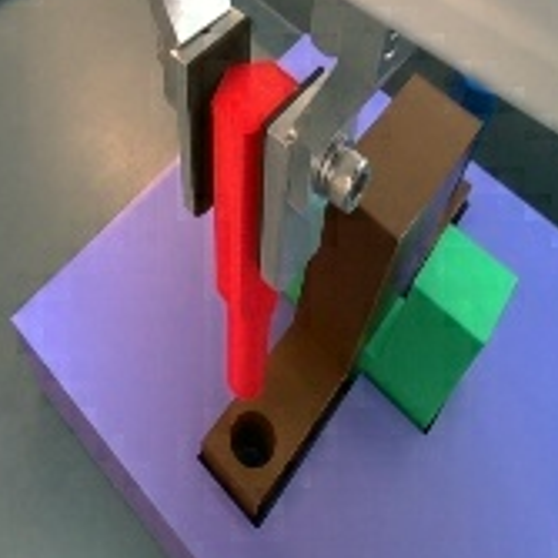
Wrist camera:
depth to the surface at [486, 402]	9.7 inches.
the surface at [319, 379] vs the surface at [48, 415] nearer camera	The surface at [319, 379].
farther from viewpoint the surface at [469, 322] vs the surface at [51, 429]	The surface at [51, 429].
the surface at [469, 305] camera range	7.9 inches.
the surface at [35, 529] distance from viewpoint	9.4 inches.
